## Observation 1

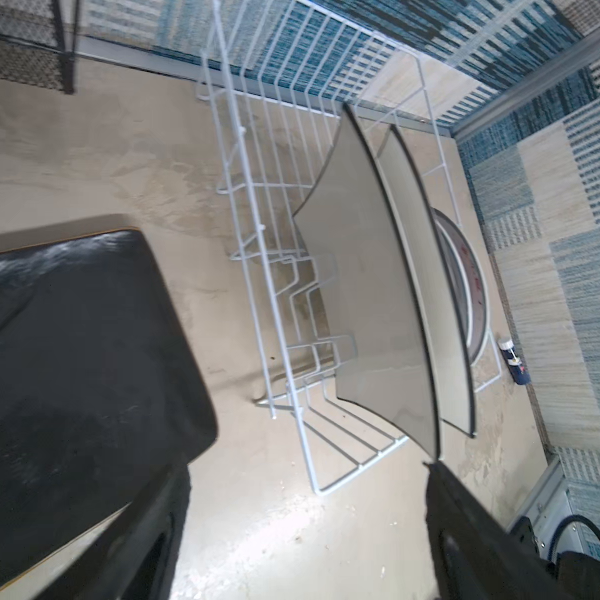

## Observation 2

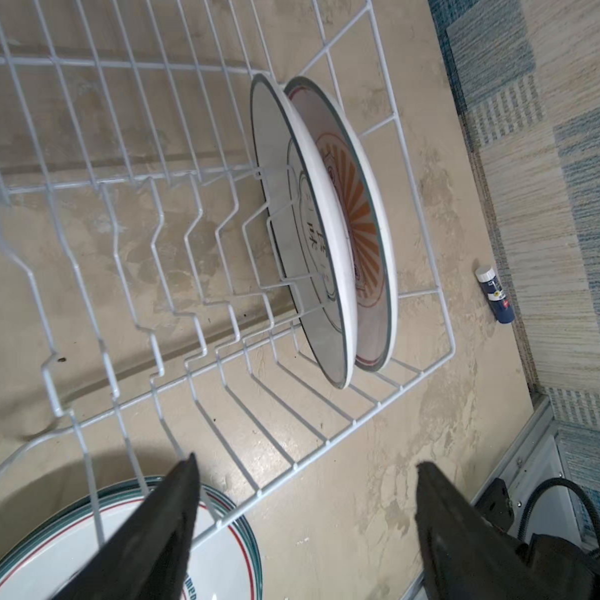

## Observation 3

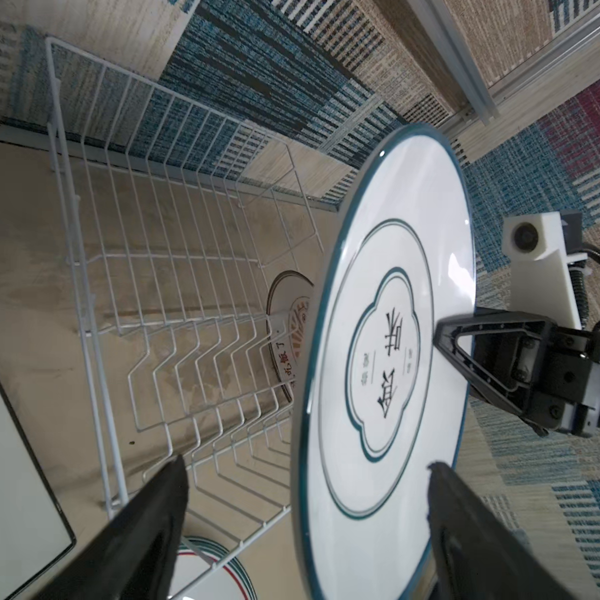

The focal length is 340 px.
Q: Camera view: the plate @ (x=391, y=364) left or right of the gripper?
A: right
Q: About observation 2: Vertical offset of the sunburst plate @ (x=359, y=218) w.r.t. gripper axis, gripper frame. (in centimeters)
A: up by 4.1 cm
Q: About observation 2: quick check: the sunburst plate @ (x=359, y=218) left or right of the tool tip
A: right
